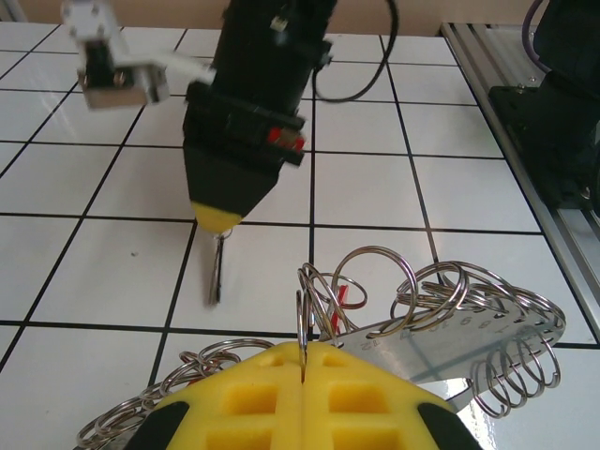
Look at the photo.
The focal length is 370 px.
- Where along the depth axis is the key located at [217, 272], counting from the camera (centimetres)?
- Approximately 28.6 cm.
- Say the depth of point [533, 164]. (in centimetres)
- 36.8 cm, roughly.
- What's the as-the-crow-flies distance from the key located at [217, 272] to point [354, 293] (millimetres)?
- Somewhere around 106 mm.
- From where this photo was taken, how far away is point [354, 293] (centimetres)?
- The depth is 27.7 cm.
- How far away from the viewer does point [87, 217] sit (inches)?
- Its depth is about 12.7 in.
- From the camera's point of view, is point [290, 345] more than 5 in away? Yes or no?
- no
